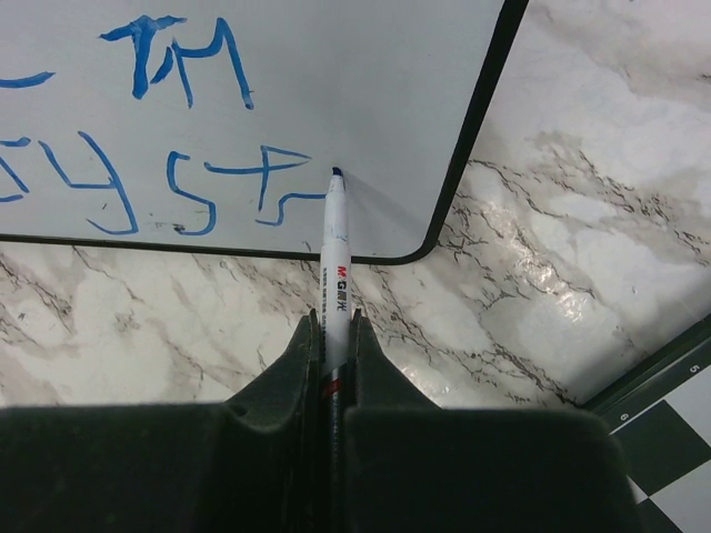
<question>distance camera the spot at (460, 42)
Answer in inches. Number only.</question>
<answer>4.7</answer>
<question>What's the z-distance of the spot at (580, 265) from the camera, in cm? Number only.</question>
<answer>20.5</answer>
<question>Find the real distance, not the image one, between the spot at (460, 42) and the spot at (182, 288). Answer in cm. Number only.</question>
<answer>19.0</answer>
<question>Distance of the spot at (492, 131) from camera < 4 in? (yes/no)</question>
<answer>no</answer>
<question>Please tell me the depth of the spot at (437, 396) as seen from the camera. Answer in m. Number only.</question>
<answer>0.231</answer>
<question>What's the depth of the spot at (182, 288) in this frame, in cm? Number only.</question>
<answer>24.2</answer>
